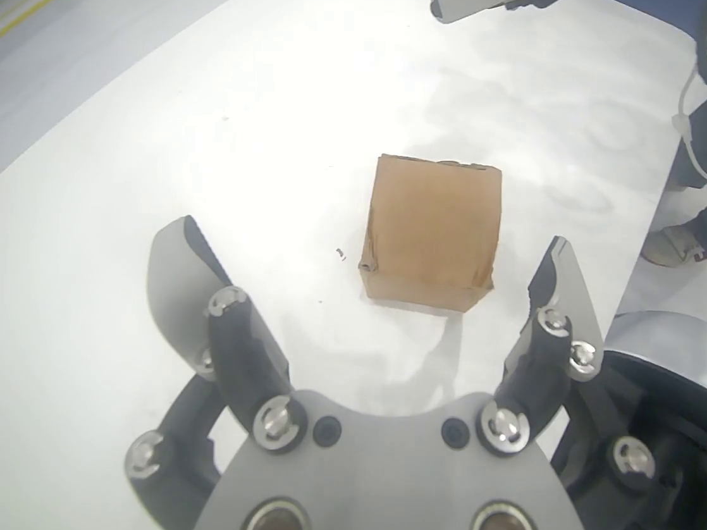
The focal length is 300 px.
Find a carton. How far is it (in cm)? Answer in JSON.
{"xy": [437, 226], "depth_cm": 17.2}
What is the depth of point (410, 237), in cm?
17.5
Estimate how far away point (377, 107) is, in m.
0.335
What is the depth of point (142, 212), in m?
0.291
